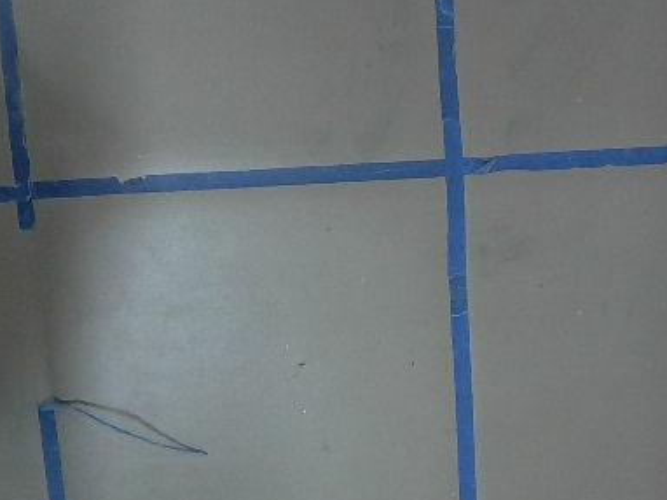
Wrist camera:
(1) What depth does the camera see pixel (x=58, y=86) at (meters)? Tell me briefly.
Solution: The camera is separated from pixel (x=58, y=86) by 0.47 m.
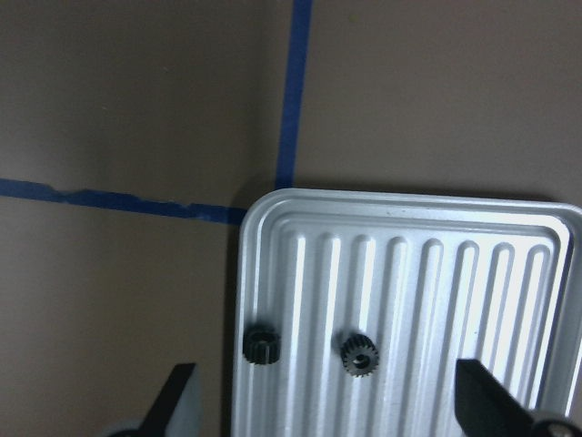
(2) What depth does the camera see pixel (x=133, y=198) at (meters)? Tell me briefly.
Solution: The camera is separated from pixel (x=133, y=198) by 0.24 m.
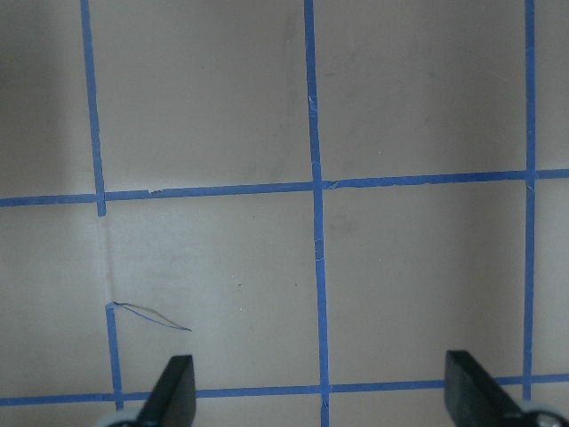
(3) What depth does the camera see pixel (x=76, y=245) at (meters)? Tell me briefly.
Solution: The camera is separated from pixel (x=76, y=245) by 0.47 m.
